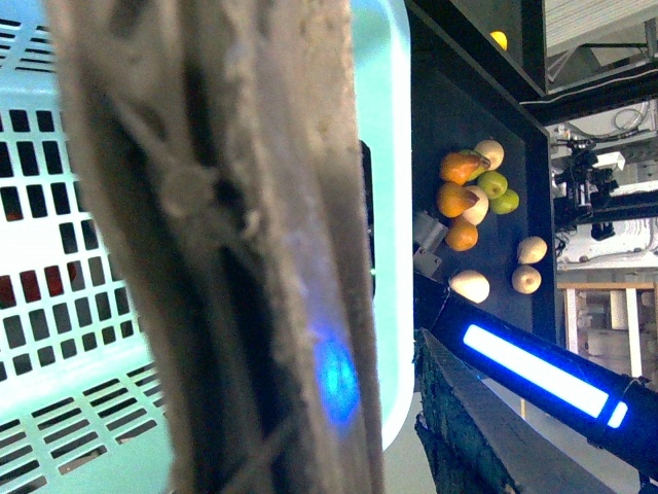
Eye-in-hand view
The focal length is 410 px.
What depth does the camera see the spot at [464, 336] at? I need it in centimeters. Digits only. 35.7
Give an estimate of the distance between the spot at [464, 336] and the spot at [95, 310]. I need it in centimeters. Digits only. 30.4
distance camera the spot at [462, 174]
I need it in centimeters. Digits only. 90.9
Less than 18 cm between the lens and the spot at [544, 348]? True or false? False.
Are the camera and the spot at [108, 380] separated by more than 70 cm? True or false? False.
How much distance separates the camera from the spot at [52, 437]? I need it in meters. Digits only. 0.262
